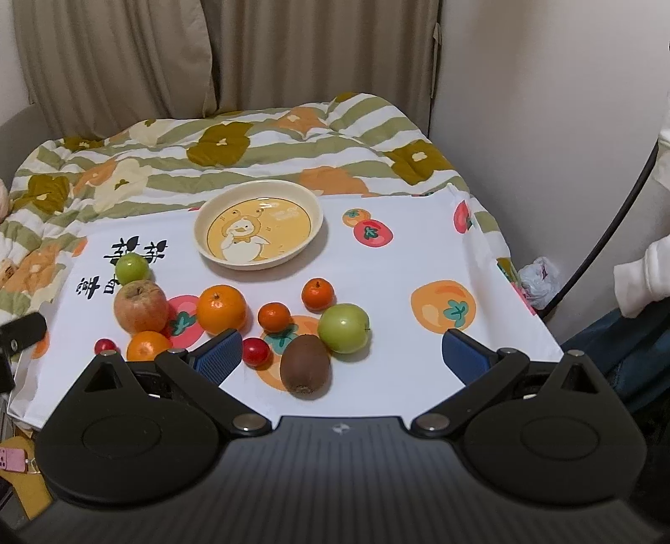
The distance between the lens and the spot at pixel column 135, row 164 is 950 millimetres.
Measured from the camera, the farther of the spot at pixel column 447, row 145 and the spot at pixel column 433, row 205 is the spot at pixel column 447, row 145.
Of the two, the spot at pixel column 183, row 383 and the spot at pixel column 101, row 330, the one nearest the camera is the spot at pixel column 183, row 383.
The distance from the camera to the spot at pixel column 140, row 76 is 1050 millimetres.
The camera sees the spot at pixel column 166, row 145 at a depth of 1074 millimetres.
